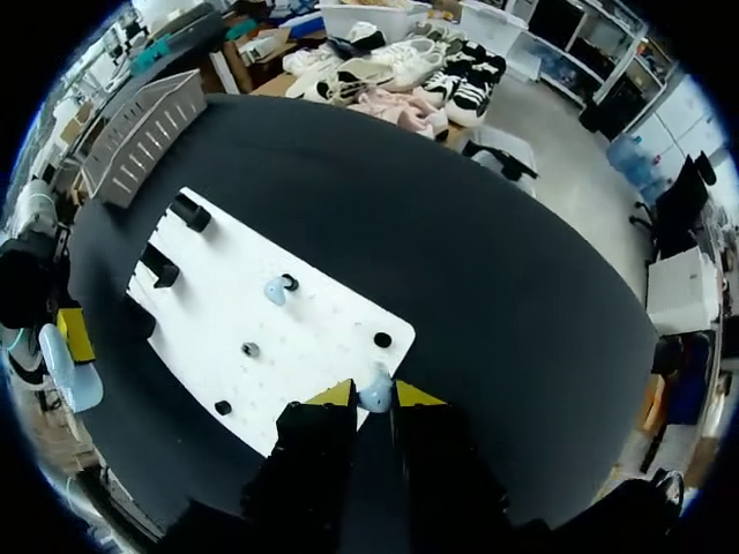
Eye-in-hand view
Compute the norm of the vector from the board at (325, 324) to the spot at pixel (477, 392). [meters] My estimate is 0.131 m.
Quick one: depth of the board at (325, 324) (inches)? Roughly 6.8 in.
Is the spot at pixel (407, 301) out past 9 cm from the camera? yep
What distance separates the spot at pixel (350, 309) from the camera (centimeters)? The camera is 17.6 cm from the spot at pixel (350, 309).
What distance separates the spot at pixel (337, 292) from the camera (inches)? 7.0 in or so.
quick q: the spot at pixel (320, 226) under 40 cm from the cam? yep
